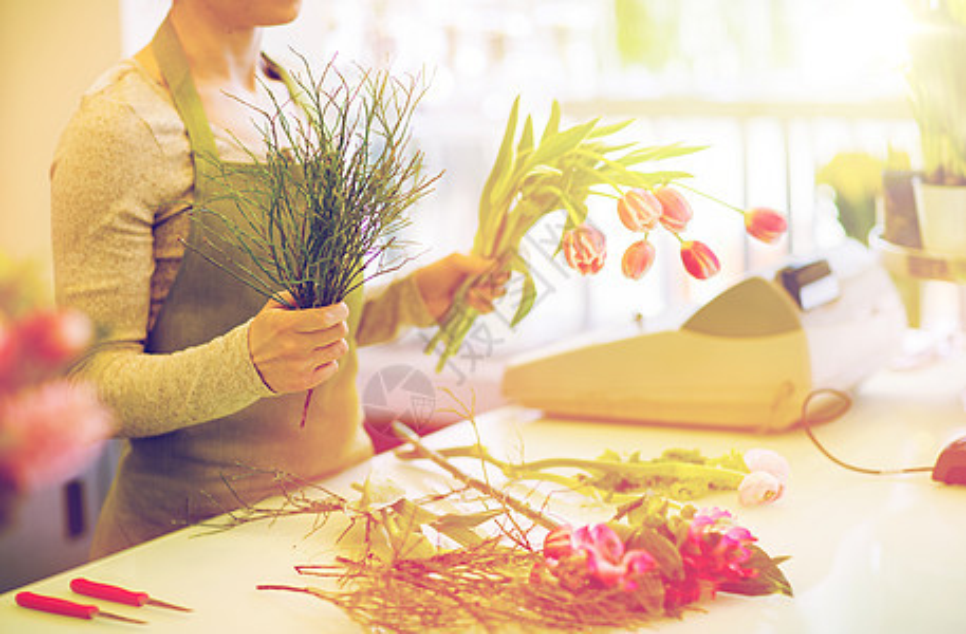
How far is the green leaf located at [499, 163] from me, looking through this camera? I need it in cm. 188
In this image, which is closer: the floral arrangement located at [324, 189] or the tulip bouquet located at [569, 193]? floral arrangement
